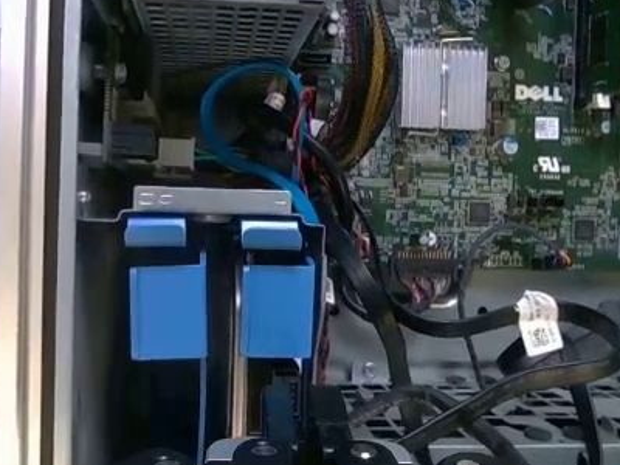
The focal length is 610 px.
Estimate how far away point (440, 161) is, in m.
0.313
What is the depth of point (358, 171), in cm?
31.0
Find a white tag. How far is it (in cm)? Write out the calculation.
Pixel: (537, 307)
Opposite edges: (519, 325), (557, 319)
Span in pixels = √((557 - 519)² + (325 - 319)²) = 38 px
True span ≈ 1.2 cm
Depth = focal length × true span / span in pixels = 610 × 1.2 / 38 = 19.3 cm
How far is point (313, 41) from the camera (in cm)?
30.4
